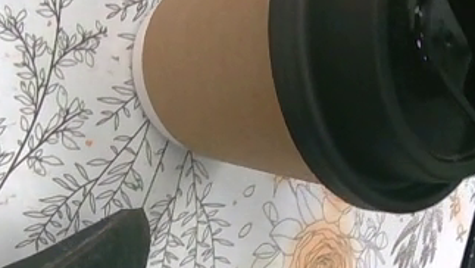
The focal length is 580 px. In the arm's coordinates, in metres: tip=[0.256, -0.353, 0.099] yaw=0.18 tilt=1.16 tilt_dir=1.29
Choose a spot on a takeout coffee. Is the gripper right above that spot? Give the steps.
Takeout coffee: pixel (230, 78)
Going straight down, the gripper lands at: (161, 219)
Error right in the image ≈ -0.023 m (as if seen from straight overhead; perspective puts the point's pixel right of the landing spot)
Error up in the image ≈ 0.036 m
Image right, in the arm's axes = (cos(yaw), sin(yaw)) = (cos(0.18), sin(0.18)) = (0.984, 0.179)
Image up, in the arm's axes = (-sin(yaw), cos(yaw)) = (-0.179, 0.984)
Move = error right × image right + error up × image up = -0.023 × (0.984, 0.179) + 0.036 × (-0.179, 0.984) = (-0.029, 0.031) m
Target = tip + move = (0.256, -0.353) + (-0.029, 0.031) = (0.227, -0.322) m
Length of the move = √((-0.029)² + 0.031²) = 0.042 m
Lined up (within 0.02 m)? 0.042 ≥ 0.02, so no
